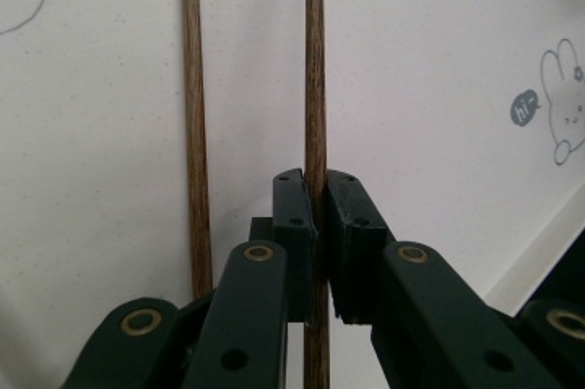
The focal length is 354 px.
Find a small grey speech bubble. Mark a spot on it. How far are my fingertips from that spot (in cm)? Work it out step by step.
Where the fingertips would meet: at (309, 200), depth ≈ 11.2 cm
Small grey speech bubble: at (527, 106), depth ≈ 21.1 cm
Forward = object depth - fingertip depth = 21.1 - 11.2 = 9.9 cm
Right of the fingertips ≈ 14.0 cm
Down from the fingertips ≈ -5.5 cm
Straight-line distance = sqrt(forward^2 + right^2 + down^2) = sqrt(9.9^2 + 14.0^2 + (-5.5)^2) = 18.0 cm
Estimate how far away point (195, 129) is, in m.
0.116
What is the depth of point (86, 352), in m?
0.053
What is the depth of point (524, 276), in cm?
19.8
